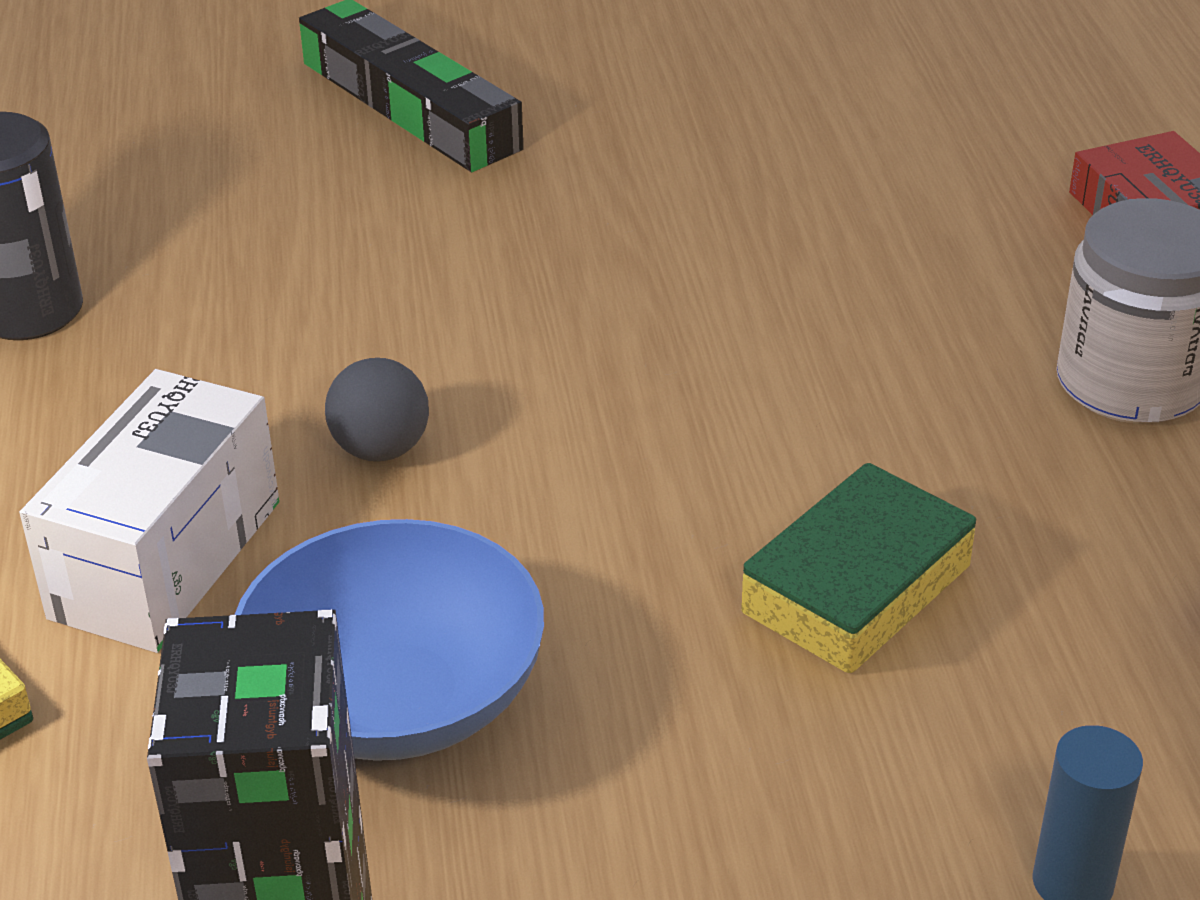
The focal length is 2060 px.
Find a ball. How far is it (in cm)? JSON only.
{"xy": [376, 409], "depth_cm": 109.6}
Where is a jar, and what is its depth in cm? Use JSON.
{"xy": [1135, 313], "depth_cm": 110.2}
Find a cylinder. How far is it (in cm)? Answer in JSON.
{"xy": [1087, 814], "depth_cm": 85.2}
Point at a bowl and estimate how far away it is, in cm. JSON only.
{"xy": [414, 627], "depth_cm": 102.6}
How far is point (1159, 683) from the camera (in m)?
0.997
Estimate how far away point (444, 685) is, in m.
0.996
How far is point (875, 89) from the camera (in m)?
1.447
